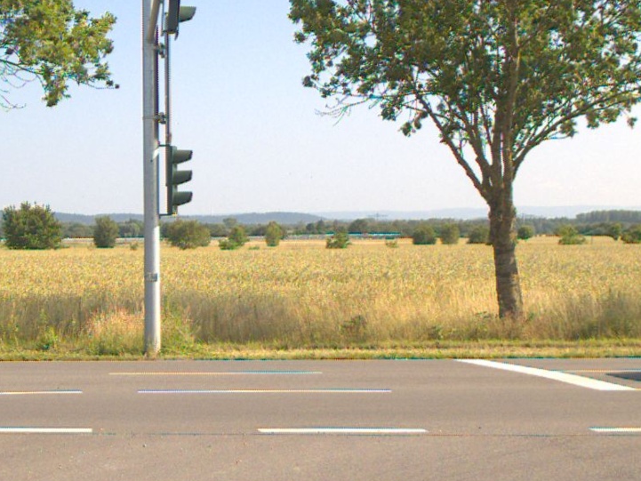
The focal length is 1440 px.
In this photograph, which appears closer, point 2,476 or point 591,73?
point 2,476

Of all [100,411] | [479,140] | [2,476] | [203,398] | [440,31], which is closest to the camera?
[2,476]

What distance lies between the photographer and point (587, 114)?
1515 inches

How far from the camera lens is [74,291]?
134 ft

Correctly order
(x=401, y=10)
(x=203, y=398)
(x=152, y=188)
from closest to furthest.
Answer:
(x=203, y=398) → (x=152, y=188) → (x=401, y=10)

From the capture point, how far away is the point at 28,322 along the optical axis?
111 ft

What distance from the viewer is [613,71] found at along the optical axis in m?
32.2

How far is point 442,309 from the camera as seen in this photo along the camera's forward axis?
3855 centimetres

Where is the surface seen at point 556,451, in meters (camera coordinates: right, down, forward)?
(1.84, 1.58, 11.61)

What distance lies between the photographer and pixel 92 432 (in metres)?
12.4

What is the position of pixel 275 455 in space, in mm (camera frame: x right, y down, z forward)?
(-348, 1569, 11025)

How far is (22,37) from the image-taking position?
110 ft

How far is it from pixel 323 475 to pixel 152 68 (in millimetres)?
15696

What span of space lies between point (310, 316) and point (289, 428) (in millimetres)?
23561

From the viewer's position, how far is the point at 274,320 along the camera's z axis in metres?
35.8

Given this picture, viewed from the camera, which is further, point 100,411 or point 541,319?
point 541,319

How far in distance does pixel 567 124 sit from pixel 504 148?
6.32 metres

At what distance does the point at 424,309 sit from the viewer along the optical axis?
3786cm

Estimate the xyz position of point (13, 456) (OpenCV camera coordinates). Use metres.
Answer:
(-2.32, 1.57, 10.70)

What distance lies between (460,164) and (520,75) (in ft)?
9.78

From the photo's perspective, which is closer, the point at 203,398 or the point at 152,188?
the point at 203,398

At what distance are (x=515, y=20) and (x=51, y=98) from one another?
1116 cm

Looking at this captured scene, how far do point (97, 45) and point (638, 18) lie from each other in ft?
43.6
